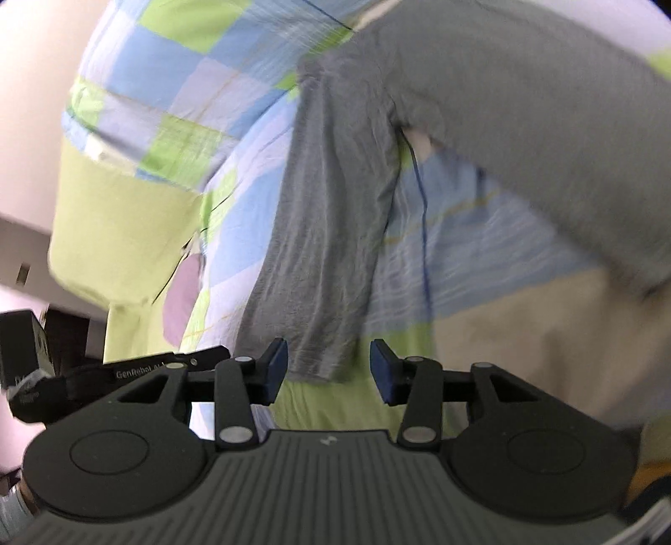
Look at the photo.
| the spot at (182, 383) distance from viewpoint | 0.077 m |
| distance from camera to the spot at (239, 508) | 0.038 m |
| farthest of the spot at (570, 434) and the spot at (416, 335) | The spot at (416, 335) |
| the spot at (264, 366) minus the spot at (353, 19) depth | -0.229 m |
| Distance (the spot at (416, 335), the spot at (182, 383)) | 0.156 m |
